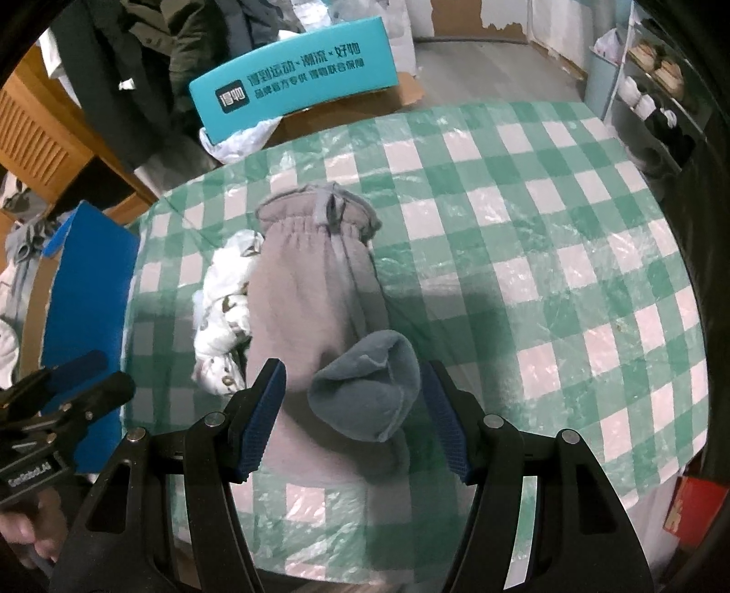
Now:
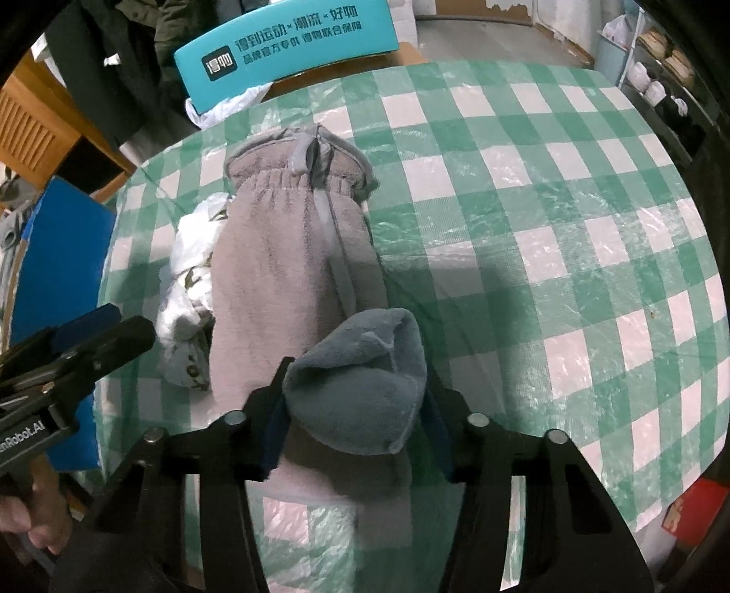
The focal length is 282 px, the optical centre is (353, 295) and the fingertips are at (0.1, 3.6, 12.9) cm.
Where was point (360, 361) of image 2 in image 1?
[358, 375]
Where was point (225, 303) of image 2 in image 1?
[261, 325]
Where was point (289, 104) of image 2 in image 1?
[303, 148]
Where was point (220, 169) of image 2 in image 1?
[242, 206]
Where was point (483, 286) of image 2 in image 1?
[466, 310]
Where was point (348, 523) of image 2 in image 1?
[359, 503]
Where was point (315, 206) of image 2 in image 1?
[332, 249]
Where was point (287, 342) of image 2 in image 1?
[312, 356]
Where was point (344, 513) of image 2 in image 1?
[355, 494]
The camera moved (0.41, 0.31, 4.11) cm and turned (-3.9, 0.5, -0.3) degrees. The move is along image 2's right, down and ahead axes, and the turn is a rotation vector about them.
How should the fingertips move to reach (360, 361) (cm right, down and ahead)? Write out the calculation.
Same point in image 1: (358, 375)
Lens distortion: too large to triangulate
Estimated depth ≈ 8.9 cm
Right of the camera = (x - centre x) * depth / focal length = (360 - 353) * 8.9 / 282 = 0.2 cm
Down from the camera = (y - centre y) * depth / focal length = (361 - 295) * 8.9 / 282 = 2.1 cm
From the fingertips = (right, down, depth) - fingertips = (0.2, 2.1, 8.9) - (0.1, 3.6, 12.9) = (0.1, -1.5, -4.0) cm
If I closed now, would that point be between the fingertips? no
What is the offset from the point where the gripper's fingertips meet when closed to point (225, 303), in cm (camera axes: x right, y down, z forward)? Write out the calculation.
Same point in image 1: (261, 325)
Lens distortion: too large to triangulate
Estimated depth ≈ 13.3 cm
Right of the camera ≈ -6.5 cm
Down from the camera ≈ 0.4 cm
From the fingertips = (right, down, depth) - fingertips = (-6.5, 0.4, 13.3) - (0.1, 3.6, 12.9) = (-6.6, -3.2, 0.4) cm
If I closed now, would that point be between the fingertips? no
